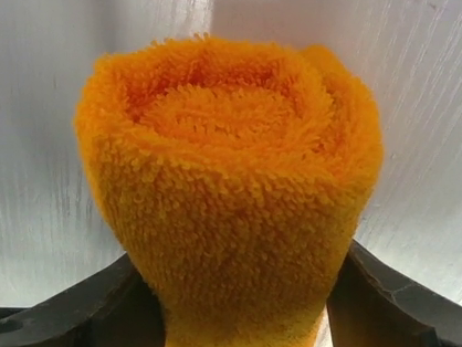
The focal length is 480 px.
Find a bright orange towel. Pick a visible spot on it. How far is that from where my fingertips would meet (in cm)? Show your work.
Where the fingertips would meet: at (246, 235), depth ~ 15.0 cm
Bright orange towel: at (229, 130), depth ~ 10.0 cm
Ahead = object depth - fingertip depth = 10.0 - 15.0 = -5.0 cm
Right of the fingertips ~ -0.3 cm
Down from the fingertips ~ -2.7 cm
Straight-line distance = sqrt(ahead**2 + right**2 + down**2) = sqrt((-5.0)**2 + (-0.3)**2 + (-2.7)**2) = 5.7 cm
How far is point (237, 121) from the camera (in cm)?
10.1
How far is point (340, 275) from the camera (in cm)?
12.4
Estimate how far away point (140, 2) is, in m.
0.120
